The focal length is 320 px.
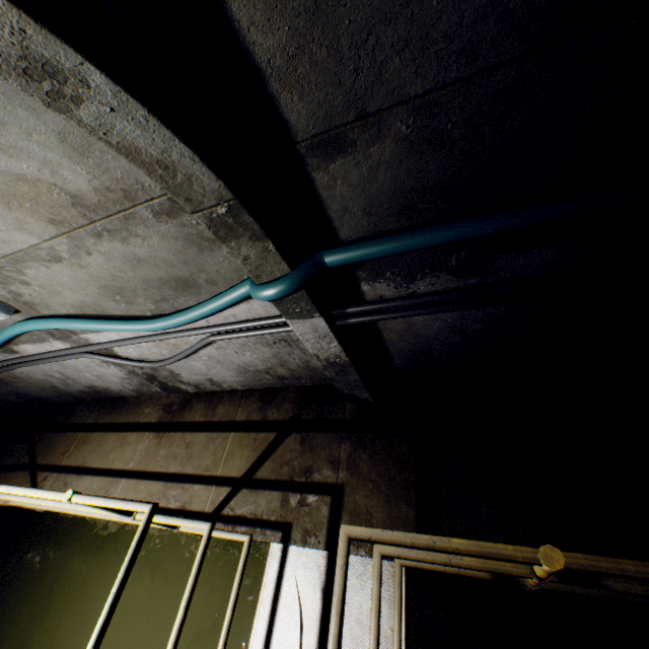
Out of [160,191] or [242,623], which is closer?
[160,191]

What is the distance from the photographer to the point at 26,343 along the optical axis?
3609 millimetres

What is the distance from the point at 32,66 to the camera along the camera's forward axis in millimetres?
874

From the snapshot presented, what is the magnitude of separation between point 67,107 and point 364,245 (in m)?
1.25

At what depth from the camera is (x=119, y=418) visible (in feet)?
14.0

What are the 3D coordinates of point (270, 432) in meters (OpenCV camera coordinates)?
(-0.54, 1.07, 3.22)

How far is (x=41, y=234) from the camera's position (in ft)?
6.76

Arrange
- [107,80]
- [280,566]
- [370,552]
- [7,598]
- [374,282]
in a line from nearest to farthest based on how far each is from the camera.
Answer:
[107,80] → [374,282] → [370,552] → [280,566] → [7,598]

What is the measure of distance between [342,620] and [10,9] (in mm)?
1959

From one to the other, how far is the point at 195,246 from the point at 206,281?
33 cm

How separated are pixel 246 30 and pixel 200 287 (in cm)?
166

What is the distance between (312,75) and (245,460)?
9.96 feet

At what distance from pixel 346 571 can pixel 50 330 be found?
11.8ft

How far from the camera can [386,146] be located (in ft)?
4.54

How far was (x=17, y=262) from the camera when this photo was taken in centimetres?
236

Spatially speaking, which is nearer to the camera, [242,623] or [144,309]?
[144,309]

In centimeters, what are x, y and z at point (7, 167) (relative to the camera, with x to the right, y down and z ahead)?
(-151, -74, 154)

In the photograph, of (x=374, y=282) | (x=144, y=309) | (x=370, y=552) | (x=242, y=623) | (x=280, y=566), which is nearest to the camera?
(x=374, y=282)

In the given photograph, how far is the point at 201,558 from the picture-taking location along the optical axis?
1.96m

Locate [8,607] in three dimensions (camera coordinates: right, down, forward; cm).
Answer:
(-414, 371, 425)

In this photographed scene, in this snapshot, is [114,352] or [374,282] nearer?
[374,282]

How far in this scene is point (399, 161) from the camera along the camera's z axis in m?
1.44

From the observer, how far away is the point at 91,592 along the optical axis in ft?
12.9
